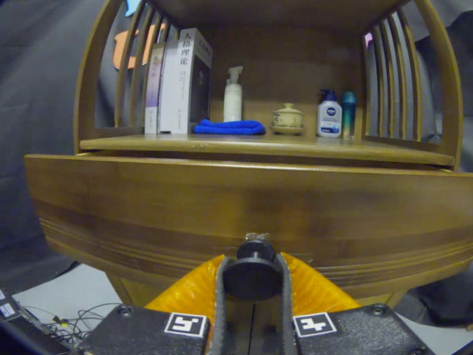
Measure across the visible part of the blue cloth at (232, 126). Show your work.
Actual size: about 13.9 cm
Edges: (194, 126), (264, 127)
Size in the image = sqrt((264 - 194)^2 + (127 - 126)^2) = 70 px
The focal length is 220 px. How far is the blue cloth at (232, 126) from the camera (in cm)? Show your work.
Distance = focal length * actual size / size in the image = 220 * 13.9 / 70 = 43.7 cm
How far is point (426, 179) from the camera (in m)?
0.130
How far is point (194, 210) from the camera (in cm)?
14.1
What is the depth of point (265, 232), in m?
0.141
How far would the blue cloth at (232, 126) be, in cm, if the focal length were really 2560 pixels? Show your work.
Distance = focal length * actual size / size in the image = 2560 * 13.9 / 70 = 508.3 cm
